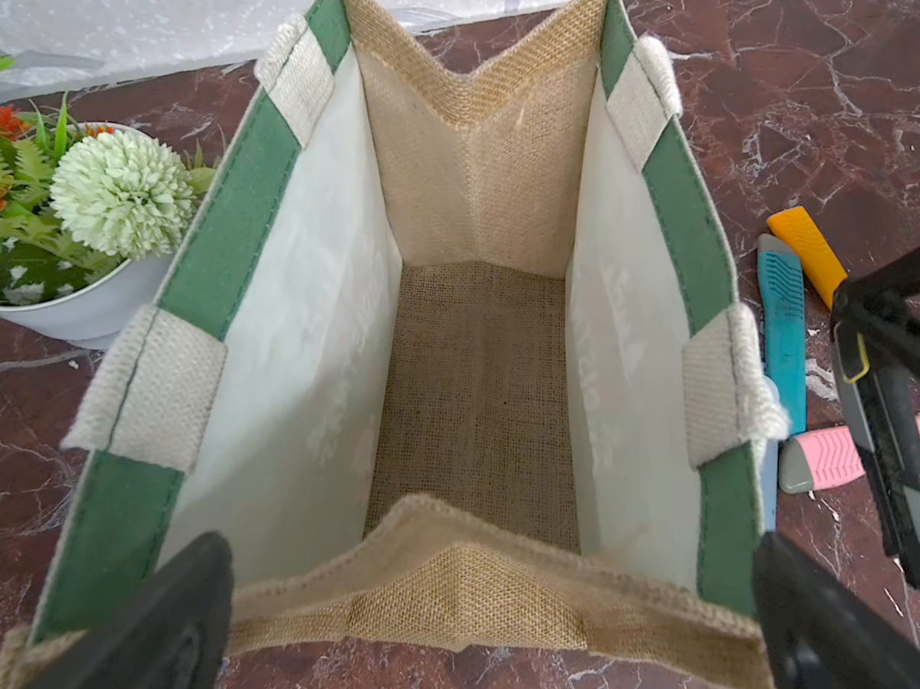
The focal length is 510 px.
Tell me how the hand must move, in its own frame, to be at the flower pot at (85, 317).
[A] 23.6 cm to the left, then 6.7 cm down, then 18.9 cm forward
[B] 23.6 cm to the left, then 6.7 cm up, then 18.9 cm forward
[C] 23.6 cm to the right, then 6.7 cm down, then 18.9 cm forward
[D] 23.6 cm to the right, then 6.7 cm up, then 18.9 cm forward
A
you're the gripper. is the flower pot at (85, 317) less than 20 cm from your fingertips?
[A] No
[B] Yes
A
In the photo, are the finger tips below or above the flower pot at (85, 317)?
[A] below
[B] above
A
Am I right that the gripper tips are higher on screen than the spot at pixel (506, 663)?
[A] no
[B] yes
B
